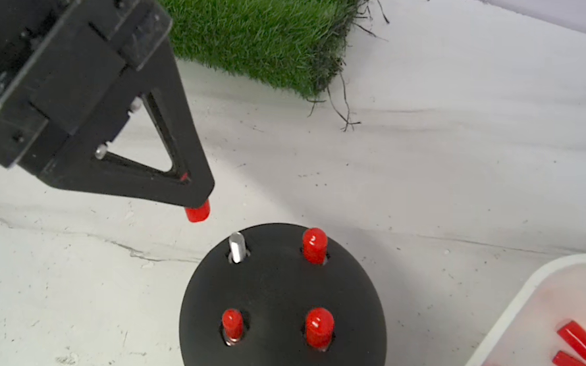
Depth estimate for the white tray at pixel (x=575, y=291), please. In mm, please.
311 millimeters
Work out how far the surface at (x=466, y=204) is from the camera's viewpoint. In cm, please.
39.5 centimeters
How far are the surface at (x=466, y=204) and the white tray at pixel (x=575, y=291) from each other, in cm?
10.1 centimeters
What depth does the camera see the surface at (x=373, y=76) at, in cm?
48.2 centimeters
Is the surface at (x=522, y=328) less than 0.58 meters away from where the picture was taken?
yes
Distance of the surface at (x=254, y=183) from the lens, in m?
0.406 meters
